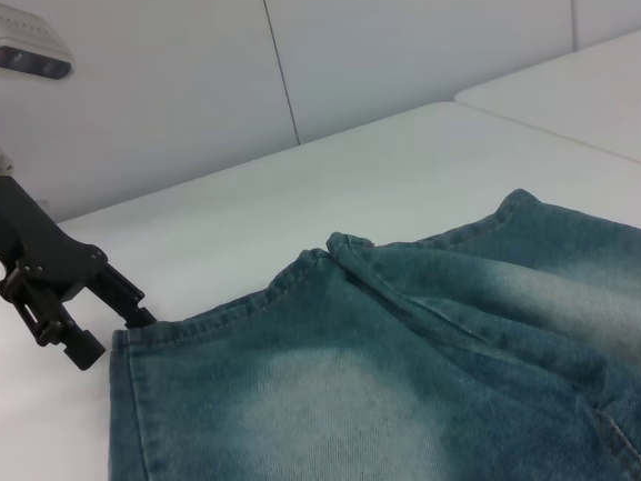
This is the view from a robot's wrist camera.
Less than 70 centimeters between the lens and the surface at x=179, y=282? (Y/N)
Y
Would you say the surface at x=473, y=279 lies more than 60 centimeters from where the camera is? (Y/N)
N
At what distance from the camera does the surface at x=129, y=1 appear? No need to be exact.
71 centimeters
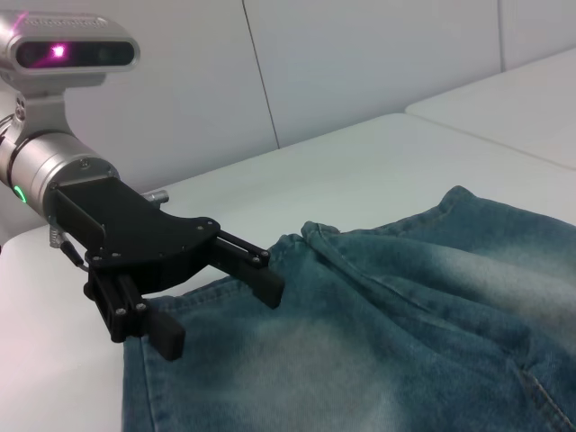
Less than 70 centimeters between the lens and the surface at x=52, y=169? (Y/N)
Y
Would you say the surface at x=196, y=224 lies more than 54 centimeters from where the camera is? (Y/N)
N
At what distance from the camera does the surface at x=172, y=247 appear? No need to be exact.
31 centimeters
